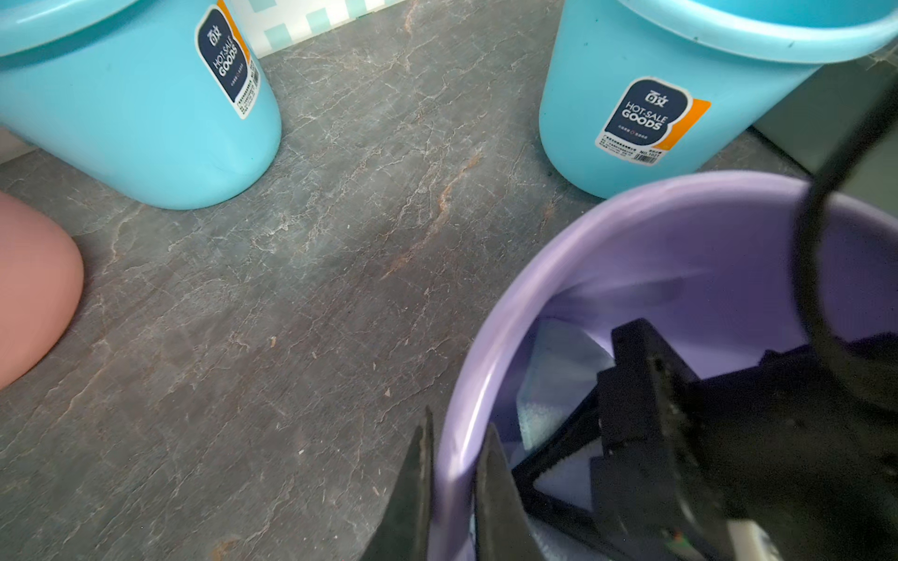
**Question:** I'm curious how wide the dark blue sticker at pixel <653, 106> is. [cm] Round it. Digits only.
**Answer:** 4

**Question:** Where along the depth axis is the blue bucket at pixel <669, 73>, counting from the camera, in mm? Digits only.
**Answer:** 198

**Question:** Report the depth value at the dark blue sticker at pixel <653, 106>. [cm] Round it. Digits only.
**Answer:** 22

